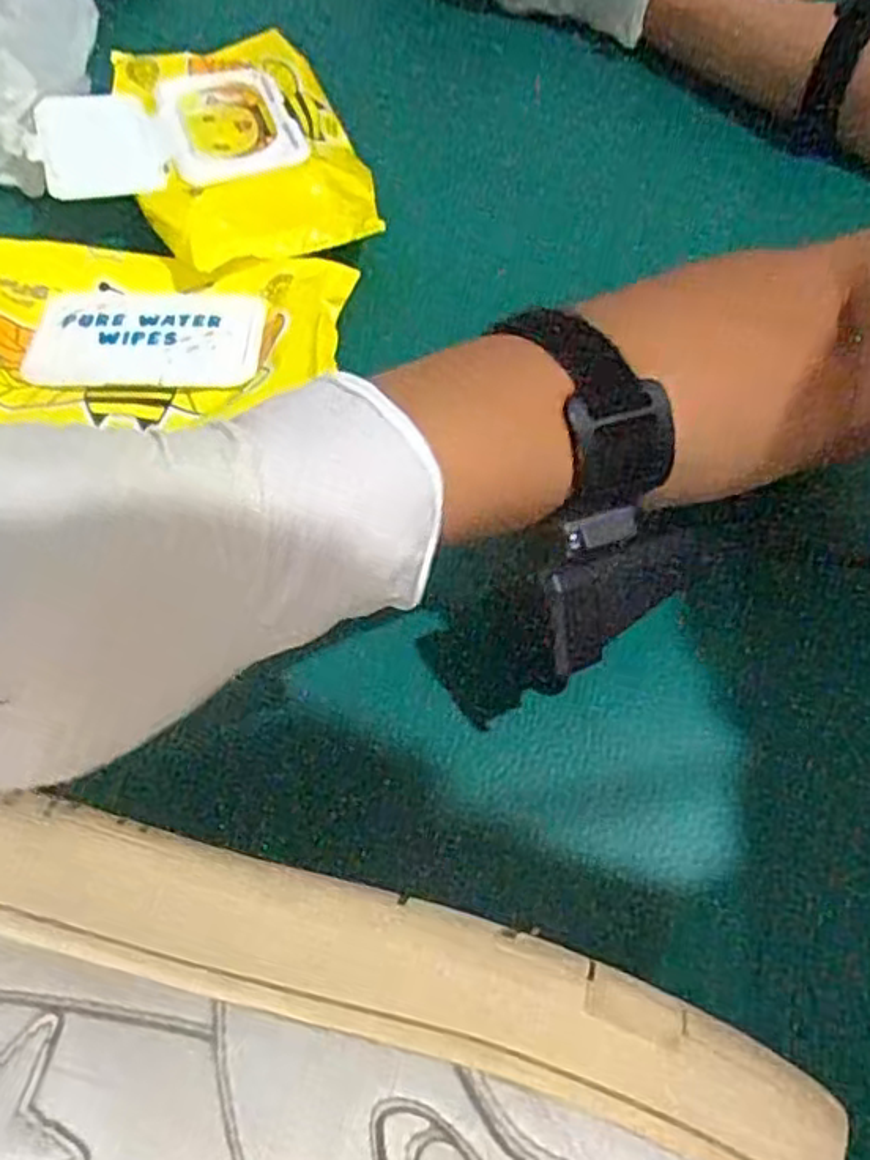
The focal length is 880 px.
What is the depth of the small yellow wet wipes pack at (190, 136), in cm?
43.3
